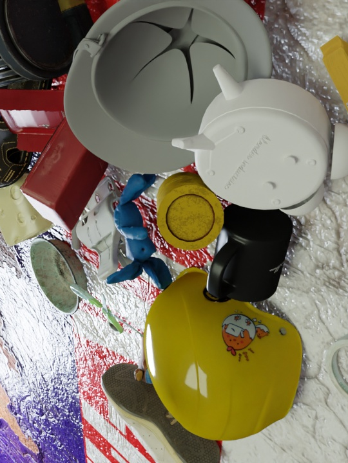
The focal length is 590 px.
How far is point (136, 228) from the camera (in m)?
0.786
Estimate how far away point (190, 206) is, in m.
0.650
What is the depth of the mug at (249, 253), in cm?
65.5
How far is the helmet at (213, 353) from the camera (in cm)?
77.2
